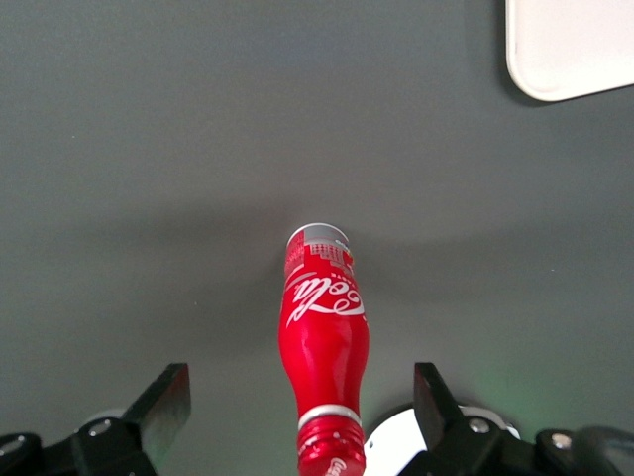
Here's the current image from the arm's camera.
Operator: The tray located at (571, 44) — how much sideways and how much up or down to line up? No need to be exact. Tell me briefly.
Robot: Roughly 173 mm right and 167 mm up.
Operator: Is the gap between the fingertips and the bottle smaller than 10 mm? Write 1 for yes and 0 for no.
Robot: 0
Operator: What's the along-axis gap between the gripper tips and the tray? No need to be exact. Tell me briefly.
Robot: Looks like 116 mm.
